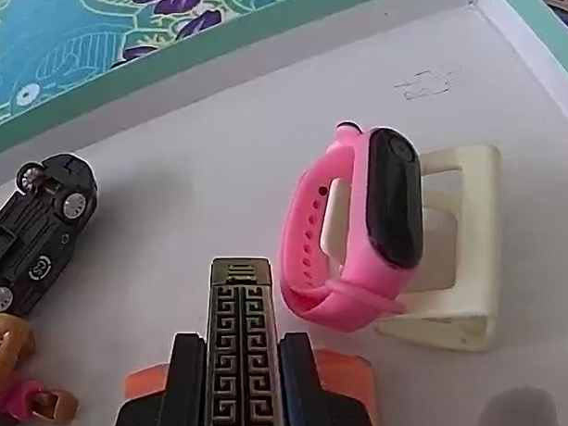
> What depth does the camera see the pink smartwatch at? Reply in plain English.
The z-distance from the camera to the pink smartwatch is 13.8 centimetres.
